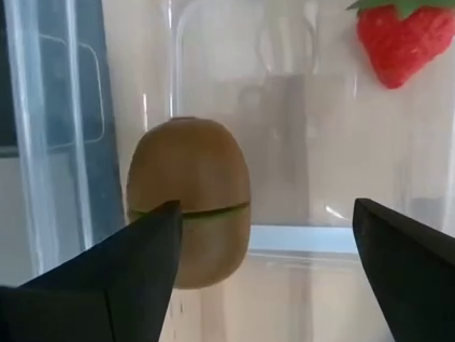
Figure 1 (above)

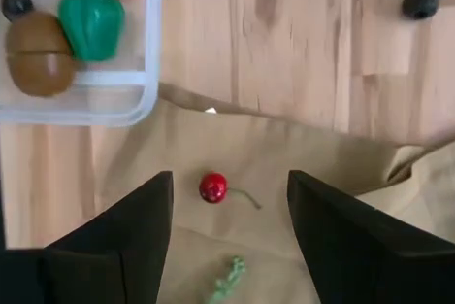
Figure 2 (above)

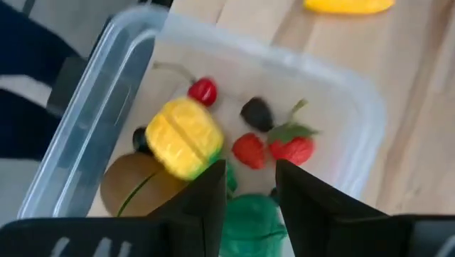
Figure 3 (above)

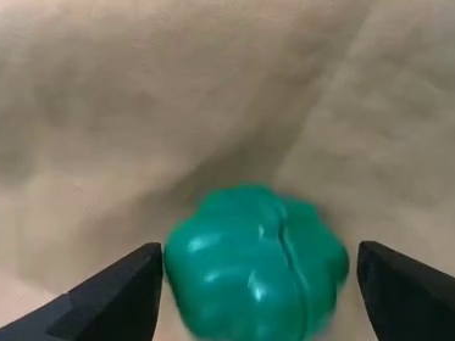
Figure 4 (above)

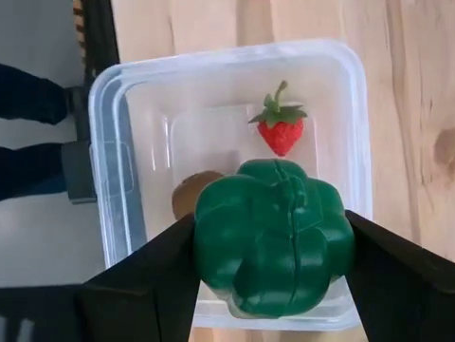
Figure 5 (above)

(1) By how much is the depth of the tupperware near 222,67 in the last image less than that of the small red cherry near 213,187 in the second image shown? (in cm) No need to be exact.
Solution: 7cm
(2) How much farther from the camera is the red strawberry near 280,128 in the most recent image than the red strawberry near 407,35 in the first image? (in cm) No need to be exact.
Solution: 10cm
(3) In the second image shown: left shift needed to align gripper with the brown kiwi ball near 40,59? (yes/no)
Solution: yes
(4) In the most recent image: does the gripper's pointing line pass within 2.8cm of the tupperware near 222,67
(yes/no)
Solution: no
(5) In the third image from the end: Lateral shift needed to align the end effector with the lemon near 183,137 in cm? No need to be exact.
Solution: left: 4cm
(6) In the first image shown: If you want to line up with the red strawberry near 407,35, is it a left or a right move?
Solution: right
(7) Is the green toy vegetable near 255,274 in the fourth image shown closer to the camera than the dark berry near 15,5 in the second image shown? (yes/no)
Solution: yes
